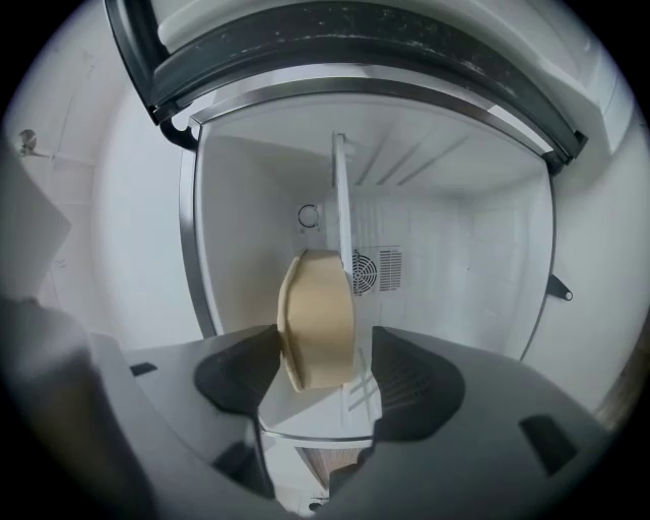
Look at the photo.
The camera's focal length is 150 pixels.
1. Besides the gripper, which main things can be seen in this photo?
White-lined bin with black handle, divider, vents, tan container
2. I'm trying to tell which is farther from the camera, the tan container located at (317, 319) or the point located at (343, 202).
The point located at (343, 202).
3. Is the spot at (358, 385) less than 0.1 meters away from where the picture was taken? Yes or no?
No.
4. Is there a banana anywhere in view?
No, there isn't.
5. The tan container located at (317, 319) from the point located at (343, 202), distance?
0.098 meters.
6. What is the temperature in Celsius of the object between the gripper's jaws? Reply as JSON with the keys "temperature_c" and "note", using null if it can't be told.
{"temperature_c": null, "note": "The temperature can't be told from the photo."}
